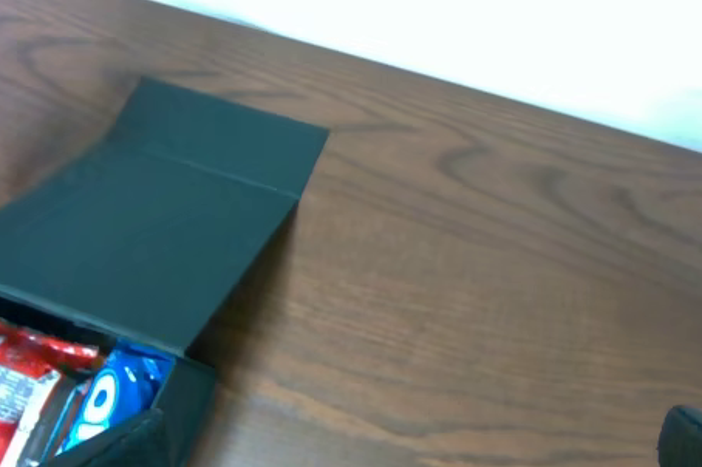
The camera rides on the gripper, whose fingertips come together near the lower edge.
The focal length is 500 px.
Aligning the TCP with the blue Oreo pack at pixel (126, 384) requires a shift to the left.
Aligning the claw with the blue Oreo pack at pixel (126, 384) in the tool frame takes 18.5 cm left and 13.5 cm down.
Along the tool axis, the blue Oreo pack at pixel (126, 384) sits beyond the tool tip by 18.9 cm.
